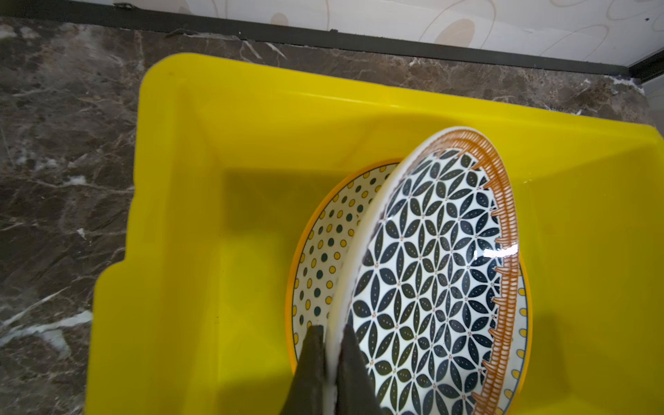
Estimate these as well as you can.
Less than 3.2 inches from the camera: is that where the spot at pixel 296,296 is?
No
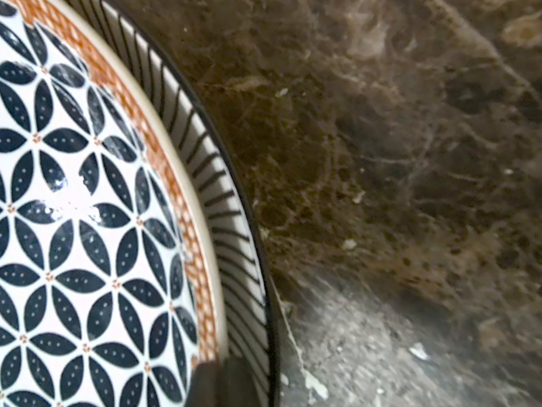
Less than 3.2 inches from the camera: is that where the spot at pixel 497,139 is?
No
